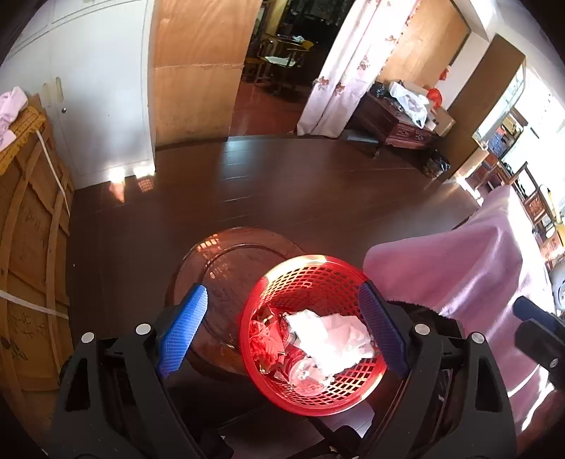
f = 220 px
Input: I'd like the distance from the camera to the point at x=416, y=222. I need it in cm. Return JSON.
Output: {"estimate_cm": 137.0}
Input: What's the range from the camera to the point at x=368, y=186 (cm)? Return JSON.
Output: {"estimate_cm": 142.4}
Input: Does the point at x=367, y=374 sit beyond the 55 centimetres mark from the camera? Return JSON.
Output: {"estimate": false}
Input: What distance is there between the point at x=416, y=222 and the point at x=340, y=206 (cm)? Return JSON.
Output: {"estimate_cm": 65.8}
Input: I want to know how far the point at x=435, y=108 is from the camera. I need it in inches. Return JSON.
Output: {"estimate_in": 62.3}
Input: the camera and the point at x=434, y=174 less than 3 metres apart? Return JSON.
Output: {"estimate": true}
